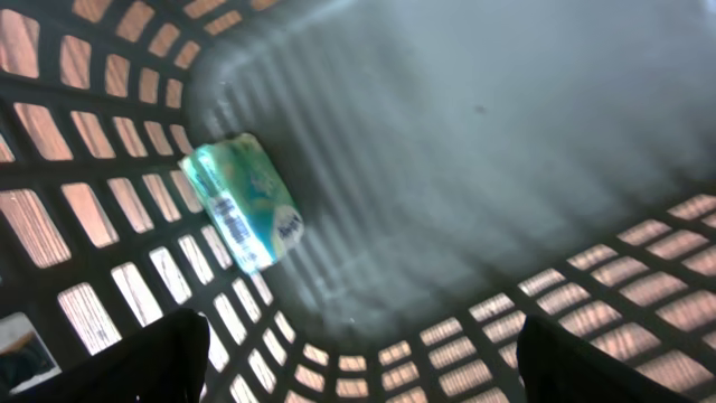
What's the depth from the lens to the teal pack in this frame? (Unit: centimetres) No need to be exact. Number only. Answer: 20
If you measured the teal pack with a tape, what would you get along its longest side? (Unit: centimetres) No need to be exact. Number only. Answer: 7
